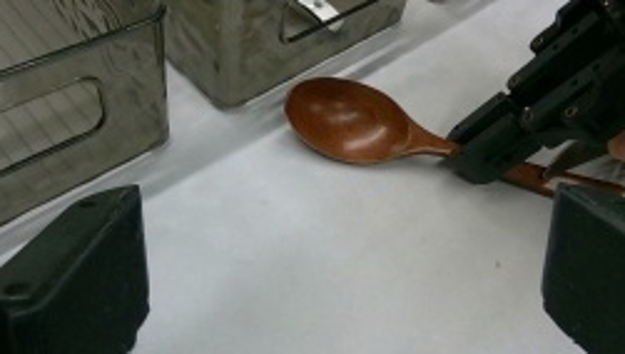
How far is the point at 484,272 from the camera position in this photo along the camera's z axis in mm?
251

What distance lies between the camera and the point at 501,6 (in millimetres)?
390

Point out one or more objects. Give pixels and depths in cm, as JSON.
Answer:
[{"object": "brown wooden spoon", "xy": [349, 118], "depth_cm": 28.0}]

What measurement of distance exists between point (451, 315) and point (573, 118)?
0.319 feet

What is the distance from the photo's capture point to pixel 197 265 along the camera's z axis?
232 millimetres

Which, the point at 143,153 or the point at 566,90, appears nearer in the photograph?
the point at 566,90

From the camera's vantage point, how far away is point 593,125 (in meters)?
0.223

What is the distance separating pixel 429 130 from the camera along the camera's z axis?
0.302 m

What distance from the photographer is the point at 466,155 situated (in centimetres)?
26.8

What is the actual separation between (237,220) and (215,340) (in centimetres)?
5.7

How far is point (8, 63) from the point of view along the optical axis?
0.941 feet

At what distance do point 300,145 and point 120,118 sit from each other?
9.2cm

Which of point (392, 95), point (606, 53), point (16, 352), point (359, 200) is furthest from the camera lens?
point (392, 95)

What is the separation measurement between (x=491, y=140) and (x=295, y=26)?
12.9 centimetres

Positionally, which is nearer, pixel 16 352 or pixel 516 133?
pixel 16 352

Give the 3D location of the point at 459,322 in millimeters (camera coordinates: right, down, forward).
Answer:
(63, 63, 234)

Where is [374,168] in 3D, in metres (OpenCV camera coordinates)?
(0.032, -0.004, 0.280)

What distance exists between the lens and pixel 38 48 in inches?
11.68
